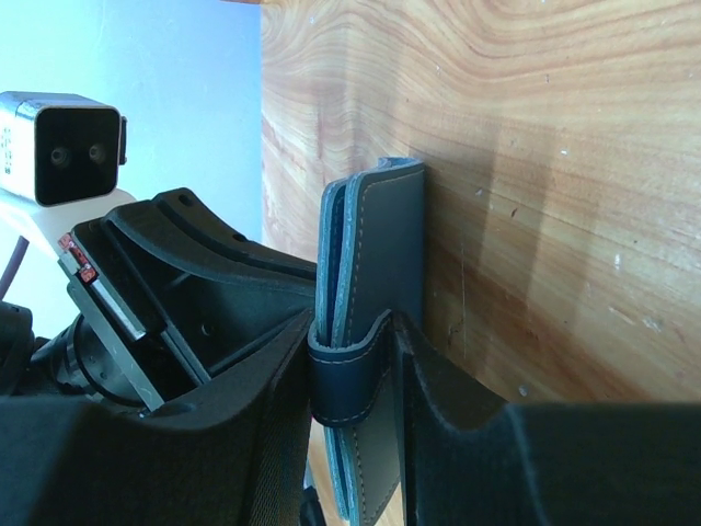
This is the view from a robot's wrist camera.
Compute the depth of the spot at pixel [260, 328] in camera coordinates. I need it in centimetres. 19.7 cm.
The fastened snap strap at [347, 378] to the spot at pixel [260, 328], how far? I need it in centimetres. 8.7 cm.
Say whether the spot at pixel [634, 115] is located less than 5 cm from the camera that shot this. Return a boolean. False
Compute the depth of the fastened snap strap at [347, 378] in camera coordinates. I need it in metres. 0.118 m.
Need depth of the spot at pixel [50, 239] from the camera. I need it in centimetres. 19.7 cm.
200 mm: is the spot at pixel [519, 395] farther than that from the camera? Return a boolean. False
